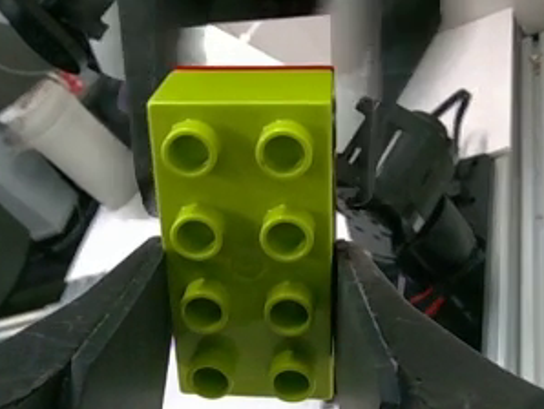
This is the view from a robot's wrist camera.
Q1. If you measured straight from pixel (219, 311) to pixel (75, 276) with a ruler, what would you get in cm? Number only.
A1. 85.0

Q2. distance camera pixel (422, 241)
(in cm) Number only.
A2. 50.0

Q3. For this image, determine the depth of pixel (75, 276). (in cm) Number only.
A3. 94.6

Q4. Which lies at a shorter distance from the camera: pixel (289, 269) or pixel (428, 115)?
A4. pixel (289, 269)

